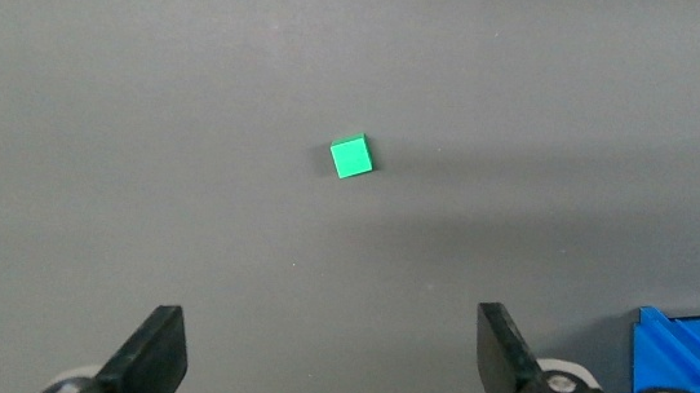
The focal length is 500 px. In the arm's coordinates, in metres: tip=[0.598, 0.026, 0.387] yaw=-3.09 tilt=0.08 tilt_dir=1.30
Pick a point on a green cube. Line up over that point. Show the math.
Green cube: pixel (350, 151)
Going straight down, the gripper lands at: (363, 152)
Error right in the image ~ -0.013 m
Error up in the image ~ 0.001 m
Image right, in the arm's axes = (cos(yaw), sin(yaw)) = (cos(-3.09), sin(-3.09)) = (-0.999, -0.052)
Image up, in the arm's axes = (-sin(yaw), cos(yaw)) = (0.052, -0.999)
Move = error right * image right + error up * image up = -0.013 * (-0.999, -0.052) + 0.001 * (0.052, -0.999) = (0.013, 0.000) m
Goal = tip + move = (0.598, 0.026) + (0.013, 0.000) = (0.611, 0.026) m
Length of the move = sqrt(0.013**2 + 0.000**2) = 0.013 m
Lined up already (within 0.02 m)? 0.013 < 0.02, so yes
